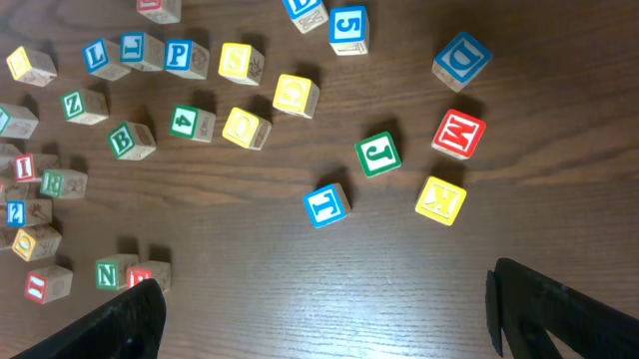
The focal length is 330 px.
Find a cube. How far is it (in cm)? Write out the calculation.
Position in the image: (30, 63)
Edges: (27, 82), (36, 51)
Apparent size = sqrt((36 - 27)^2 + (82 - 51)^2) = 32 px
Physical size ≈ 3.9 cm
Depth = focal length * physical size / apparent size = 330 * 3.9 / 32 = 40.2 cm
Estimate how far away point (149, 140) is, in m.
0.351
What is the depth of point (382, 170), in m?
0.263
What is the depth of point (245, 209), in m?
0.329
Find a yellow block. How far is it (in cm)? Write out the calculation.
Position in the image: (442, 195)
Edges: (421, 192), (459, 209)
Apparent size = sqrt((459 - 421)^2 + (209 - 192)^2) = 42 px
Physical size ≈ 3.1 cm
Depth = focal length * physical size / apparent size = 330 * 3.1 / 42 = 24.4 cm
